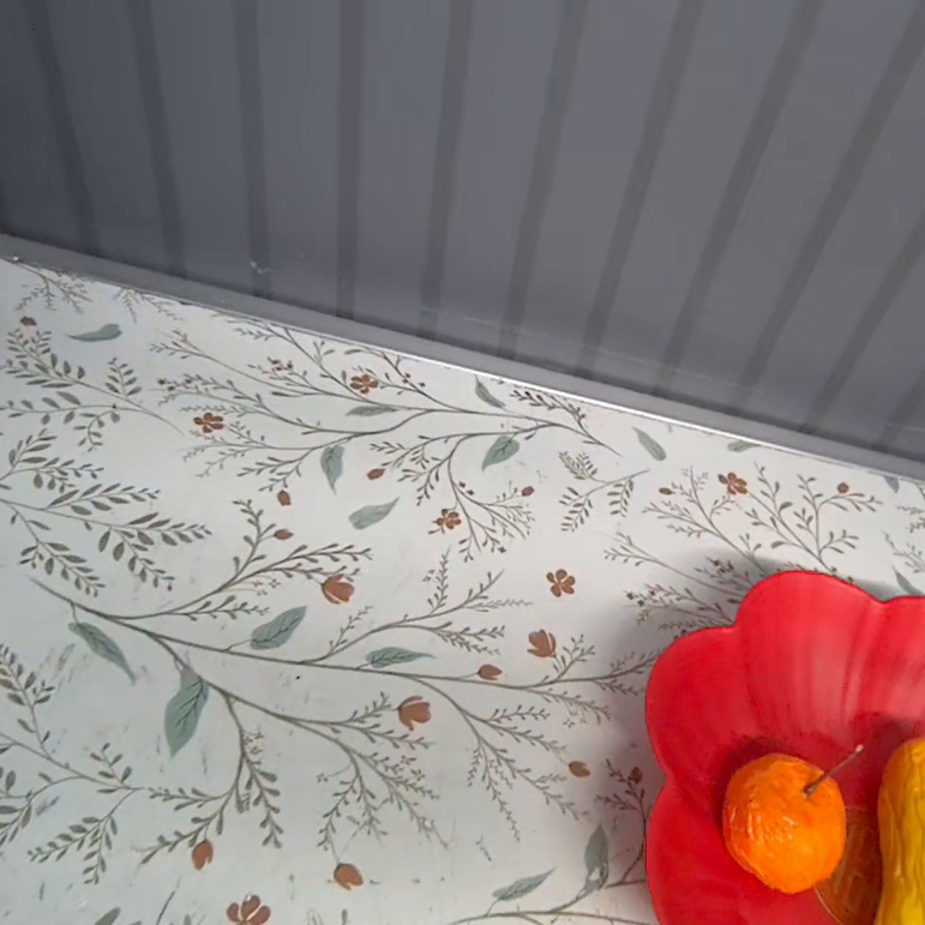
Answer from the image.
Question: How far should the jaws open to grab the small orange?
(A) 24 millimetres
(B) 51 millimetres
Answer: (B)

